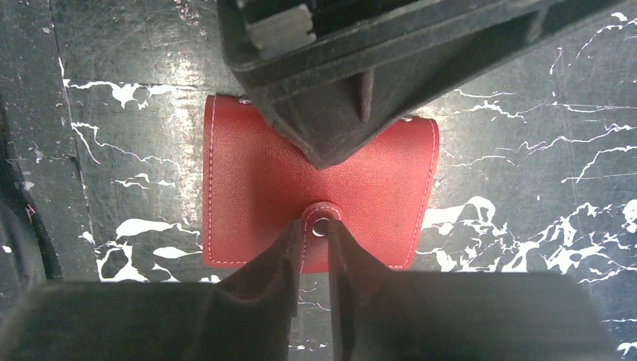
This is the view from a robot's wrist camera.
more distant: the spot at 348,177 or the spot at 572,231: The spot at 572,231
the spot at 211,246 depth (from camera): 5.8 in
the spot at 388,69 z distance from camera: 3.3 in
camera range to the spot at 463,75: 3.3 in
estimated depth of the spot at 23,110: 5.5 in
